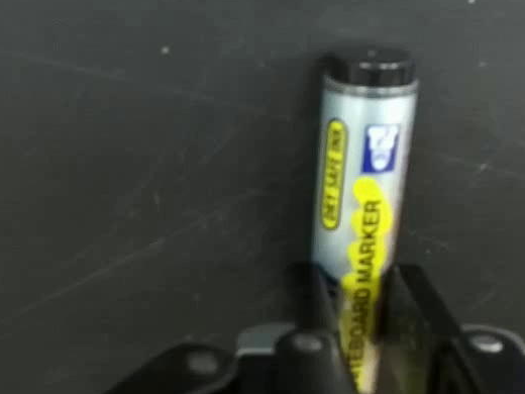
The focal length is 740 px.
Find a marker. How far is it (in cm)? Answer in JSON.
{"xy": [372, 85], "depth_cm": 14.8}
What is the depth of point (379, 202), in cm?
15.7
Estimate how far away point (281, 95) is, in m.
0.16
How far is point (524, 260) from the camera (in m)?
0.18
